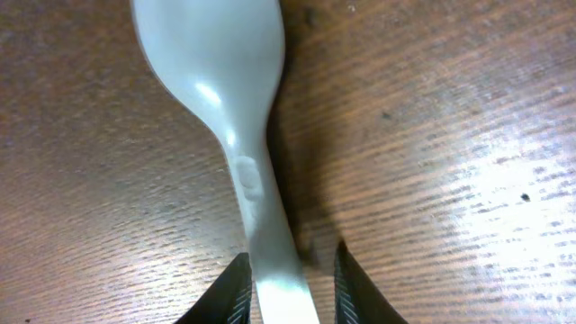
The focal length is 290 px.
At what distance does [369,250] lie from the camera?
0.092 meters

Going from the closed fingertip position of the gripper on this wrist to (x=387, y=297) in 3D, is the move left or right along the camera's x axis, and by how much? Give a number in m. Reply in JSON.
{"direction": "right", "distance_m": 0.035}

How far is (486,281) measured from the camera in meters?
0.089

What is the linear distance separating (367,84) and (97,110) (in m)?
0.079

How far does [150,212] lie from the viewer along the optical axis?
10.2 cm

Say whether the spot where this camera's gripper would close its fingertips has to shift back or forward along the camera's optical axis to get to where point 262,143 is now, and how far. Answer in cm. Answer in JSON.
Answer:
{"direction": "back", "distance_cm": 1.7}

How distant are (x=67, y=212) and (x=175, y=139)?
6.1 cm

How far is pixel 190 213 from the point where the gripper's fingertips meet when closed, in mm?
37

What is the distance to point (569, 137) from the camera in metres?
0.068

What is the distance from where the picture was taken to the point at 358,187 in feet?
0.274

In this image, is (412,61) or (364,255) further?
(364,255)

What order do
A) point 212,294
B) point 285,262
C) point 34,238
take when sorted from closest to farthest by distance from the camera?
1. point 212,294
2. point 285,262
3. point 34,238

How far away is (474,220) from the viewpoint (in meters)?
0.081

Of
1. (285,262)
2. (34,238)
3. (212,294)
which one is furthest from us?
(34,238)

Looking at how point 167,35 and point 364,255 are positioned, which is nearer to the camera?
point 167,35

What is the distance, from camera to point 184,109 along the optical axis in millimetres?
83

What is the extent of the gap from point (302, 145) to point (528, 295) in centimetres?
8.4

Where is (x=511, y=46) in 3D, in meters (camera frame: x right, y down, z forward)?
(0.049, -0.025, 0.062)

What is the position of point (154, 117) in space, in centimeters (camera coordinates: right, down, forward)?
(-3.9, -1.3, 8.6)

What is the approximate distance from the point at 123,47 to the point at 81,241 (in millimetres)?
83

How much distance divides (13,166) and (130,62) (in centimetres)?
6.8

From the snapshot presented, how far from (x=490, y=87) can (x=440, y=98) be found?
11 mm

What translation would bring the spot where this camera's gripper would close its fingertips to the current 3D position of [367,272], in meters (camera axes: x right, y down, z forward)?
(0.027, 0.002, 0.001)

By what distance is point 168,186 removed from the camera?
0.096 meters

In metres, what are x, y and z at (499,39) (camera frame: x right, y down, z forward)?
(0.046, -0.026, 0.062)

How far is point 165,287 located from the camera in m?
0.118
